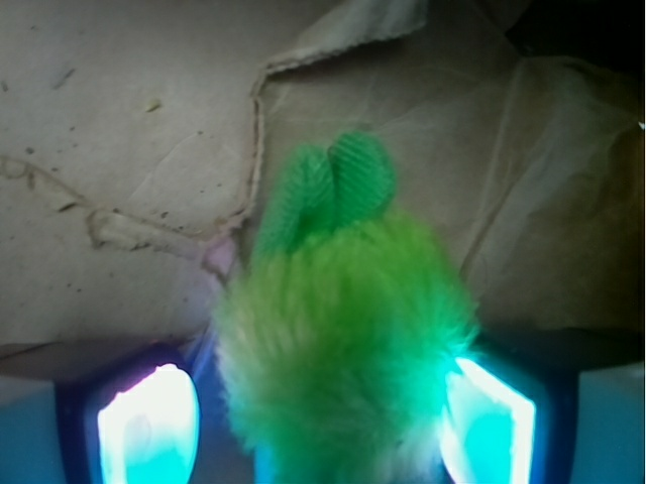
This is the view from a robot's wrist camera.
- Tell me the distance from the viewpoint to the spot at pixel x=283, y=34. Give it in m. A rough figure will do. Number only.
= 0.07
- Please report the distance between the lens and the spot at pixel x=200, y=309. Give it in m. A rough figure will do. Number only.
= 0.07
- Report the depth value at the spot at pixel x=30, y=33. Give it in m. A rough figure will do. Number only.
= 0.05
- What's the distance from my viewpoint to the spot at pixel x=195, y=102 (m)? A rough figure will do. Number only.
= 0.06
